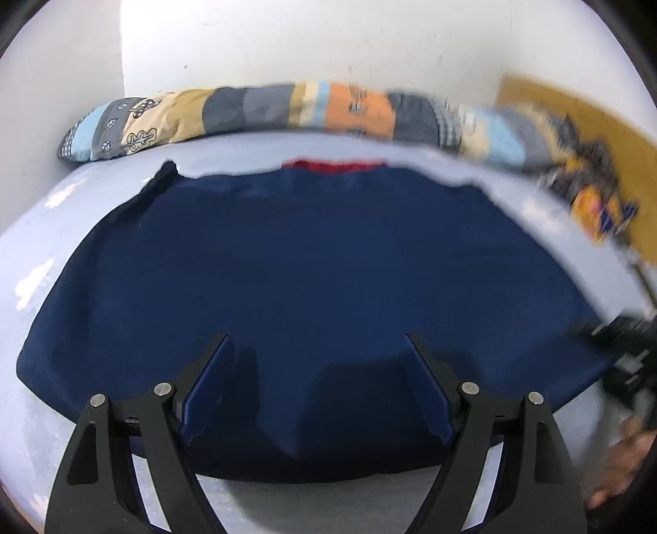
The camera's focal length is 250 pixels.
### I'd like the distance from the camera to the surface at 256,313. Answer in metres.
Roughly 0.158 metres.

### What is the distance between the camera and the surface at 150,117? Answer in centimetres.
Roughly 48.2 centimetres.

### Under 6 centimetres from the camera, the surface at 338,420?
No.

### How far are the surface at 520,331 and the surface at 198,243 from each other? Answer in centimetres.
Roughly 27.4 centimetres.

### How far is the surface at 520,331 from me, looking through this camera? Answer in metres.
Roughly 0.141 metres.

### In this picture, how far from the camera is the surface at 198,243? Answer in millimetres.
Roughly 206 millimetres.

